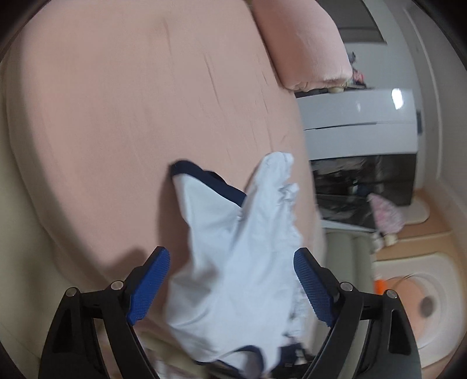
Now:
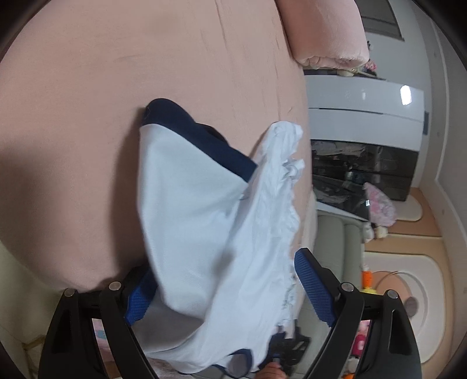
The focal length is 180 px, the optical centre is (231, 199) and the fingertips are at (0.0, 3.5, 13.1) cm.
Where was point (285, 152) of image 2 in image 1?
[278, 179]
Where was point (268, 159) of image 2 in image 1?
[260, 188]
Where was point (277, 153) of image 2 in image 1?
[270, 182]
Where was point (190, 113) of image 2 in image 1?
[198, 164]
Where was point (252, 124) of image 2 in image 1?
[243, 163]
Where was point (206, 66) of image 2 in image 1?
[204, 124]
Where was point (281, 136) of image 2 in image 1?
[273, 166]
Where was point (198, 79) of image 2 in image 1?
[199, 136]
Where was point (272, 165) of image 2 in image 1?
[265, 192]
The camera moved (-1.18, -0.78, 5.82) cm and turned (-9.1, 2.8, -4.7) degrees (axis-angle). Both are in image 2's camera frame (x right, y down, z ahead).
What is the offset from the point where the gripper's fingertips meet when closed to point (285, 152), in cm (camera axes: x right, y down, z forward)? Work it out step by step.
Match in image 1: (278, 179)
Lens distortion: too large to triangulate
Depth by eye: about 32.3 cm
Right of the camera: about 10.3 cm
Down from the camera: about -9.1 cm
Offset = (right, down, depth) - fingertips = (10.3, -9.1, 32.3) - (0.0, 3.5, 13.1) = (10.3, -12.6, 19.2) cm
Between the fingers? no
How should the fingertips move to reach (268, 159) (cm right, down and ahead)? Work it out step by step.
Match in image 1: (260, 188)
Lens distortion: small
Corrected for the turn = (260, 188) rotated by (9.1, -2.8, 4.7) degrees = (254, 161)
Disparity in x = 254 - 268 = -14 px
Pixels from centre = 254 - 231 = 23 px
Depth = (focal length * move right - pixels from centre * move ahead) / disparity = (180 * (-1.18) - 23 * 5.82) / (-14) = (-212.4 - 133.86) / (-14) = -346.26 / (-14) = 24.7 cm
Right of the camera: about 5.2 cm
Down from the camera: about -5.7 cm
Offset = (right, down, depth) - fingertips = (5.2, -5.7, 24.7) - (0.0, 3.5, 13.1) = (5.2, -9.2, 11.6) cm
Between the fingers? no
